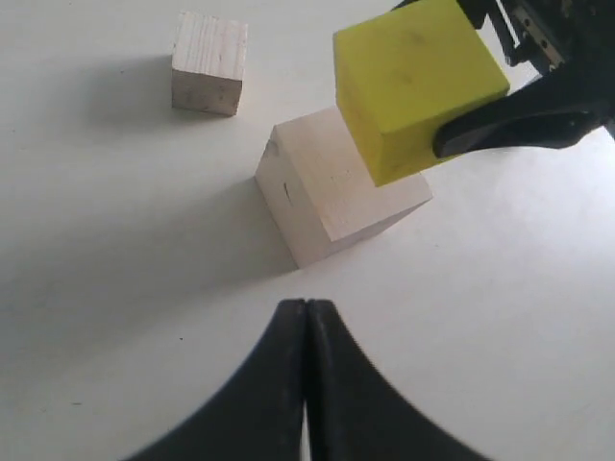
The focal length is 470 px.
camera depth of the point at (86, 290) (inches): 12.0
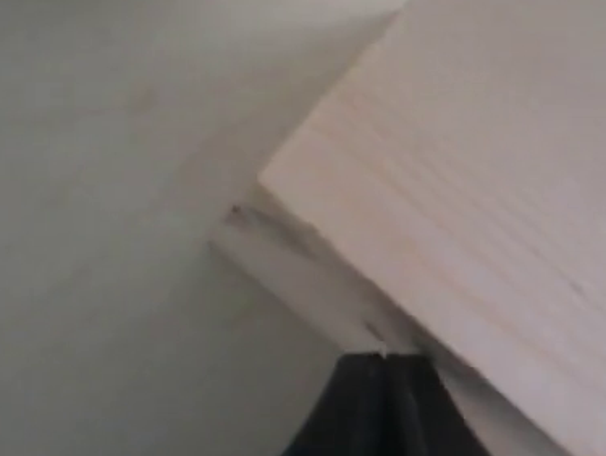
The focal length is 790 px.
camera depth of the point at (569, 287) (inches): 4.3
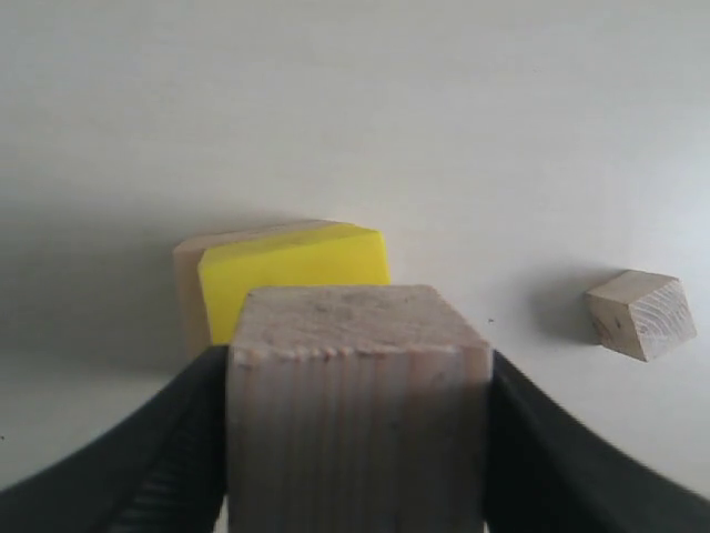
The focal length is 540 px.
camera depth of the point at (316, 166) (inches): 12.5
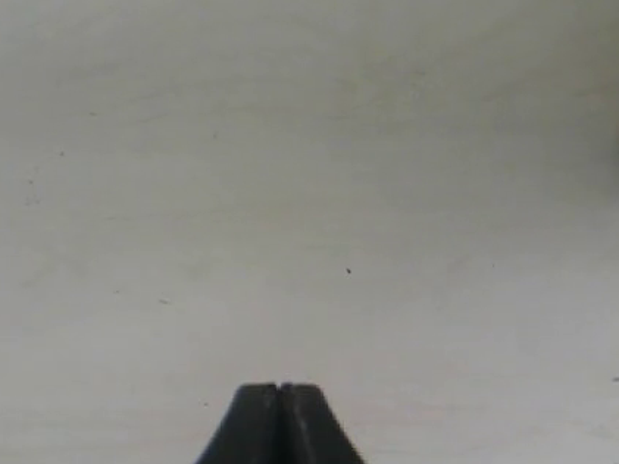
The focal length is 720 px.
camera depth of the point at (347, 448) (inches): 3.7
